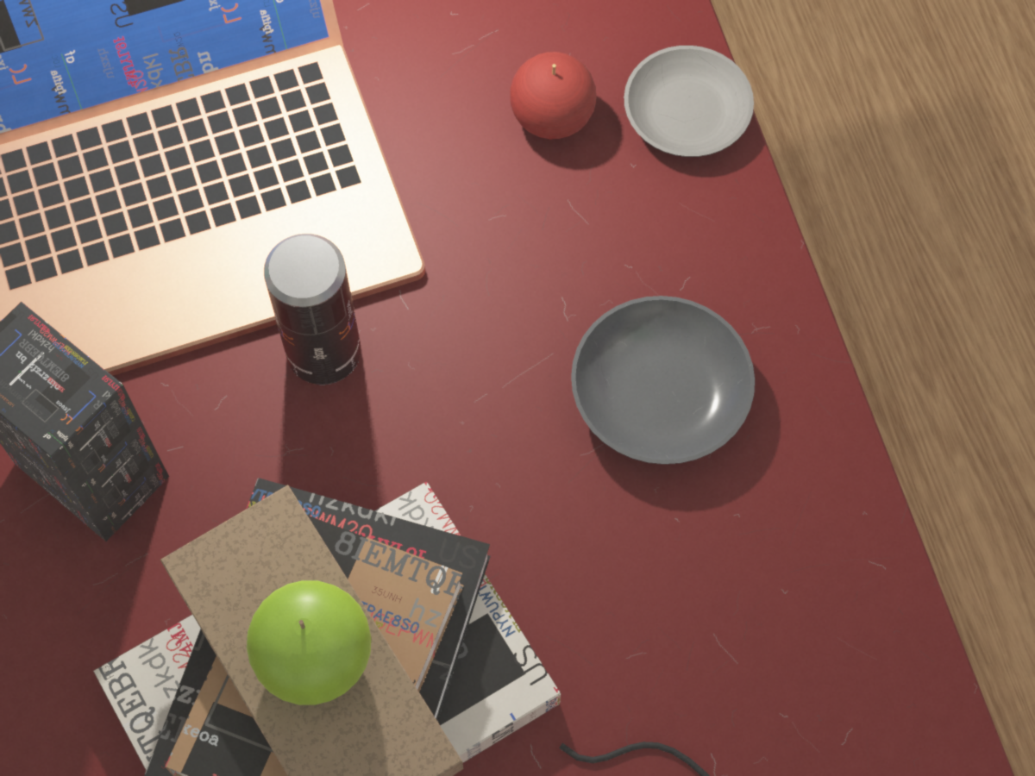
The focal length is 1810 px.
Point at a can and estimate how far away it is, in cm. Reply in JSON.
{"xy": [313, 308], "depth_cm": 116.0}
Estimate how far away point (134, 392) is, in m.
1.274
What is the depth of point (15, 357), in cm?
110.9
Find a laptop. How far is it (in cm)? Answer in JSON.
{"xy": [181, 168], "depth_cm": 133.2}
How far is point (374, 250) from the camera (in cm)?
130.5
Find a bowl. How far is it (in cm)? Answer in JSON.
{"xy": [688, 100], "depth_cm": 136.5}
